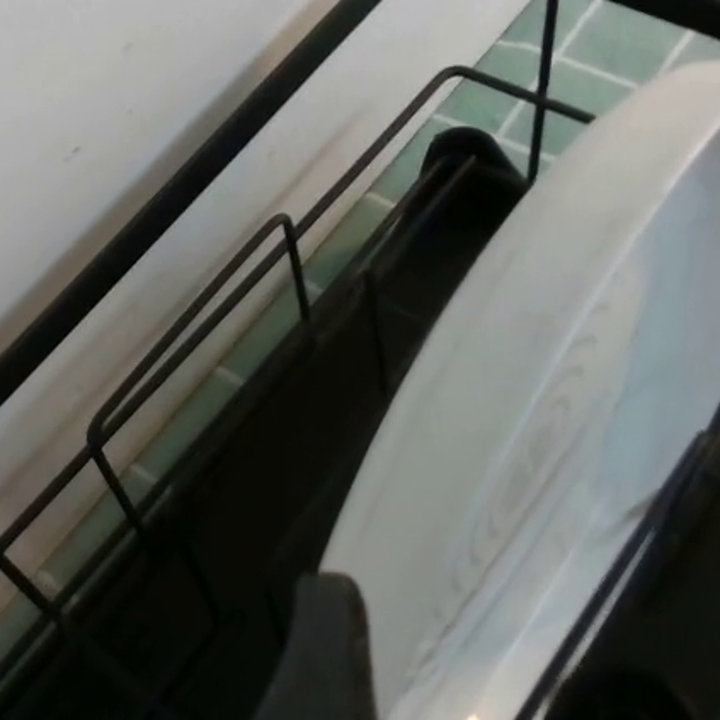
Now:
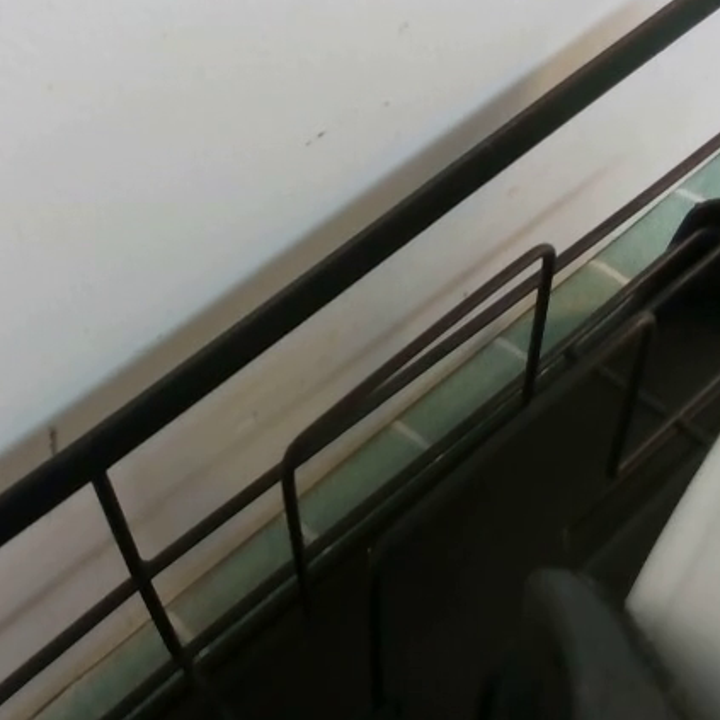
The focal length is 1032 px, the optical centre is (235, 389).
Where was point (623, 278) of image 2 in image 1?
[391, 204]
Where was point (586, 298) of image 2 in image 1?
[362, 229]
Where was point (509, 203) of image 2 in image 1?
[272, 163]
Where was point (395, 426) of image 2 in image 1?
[218, 370]
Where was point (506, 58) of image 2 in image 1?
[232, 48]
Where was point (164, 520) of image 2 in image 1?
[18, 495]
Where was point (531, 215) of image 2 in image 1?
[299, 166]
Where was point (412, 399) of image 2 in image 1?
[227, 345]
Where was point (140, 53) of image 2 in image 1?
out of view
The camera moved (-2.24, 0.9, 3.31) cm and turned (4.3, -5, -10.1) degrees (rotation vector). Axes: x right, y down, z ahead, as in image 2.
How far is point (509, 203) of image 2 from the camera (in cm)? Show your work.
Same point in image 1: (272, 163)
Lens distortion: small
Without the rotation = (272, 163) rotated by (-4.3, 5, 10.1) degrees = (393, 259)
Parallax in x = 393 - 509 = -116 px
Pixels from centre = 393 - 235 = 158 px
Depth = (focal length · move right - pixels from centre · move ahead) / parallax = (1032 · (-2.24) - 158 · 3.31) / (-116) = (-2311.68 - 522.98) / (-116) = -2834.66 / (-116) = 24.4 cm
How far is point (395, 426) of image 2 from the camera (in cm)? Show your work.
Same point in image 1: (218, 370)
Lens distortion: small
Without the rotation = (218, 370) rotated by (-4.3, 5, 10.1) degrees = (305, 452)
Parallax in x = 305 - 395 = -90 px
Pixels from centre = 305 - 235 = 70 px
Depth = (focal length · move right - pixels from centre · move ahead) / parallax = (1032 · (-2.24) - 70 · 3.31) / (-90) = (-2311.68 - 231.7) / (-90) = -2543.38 / (-90) = 28.3 cm
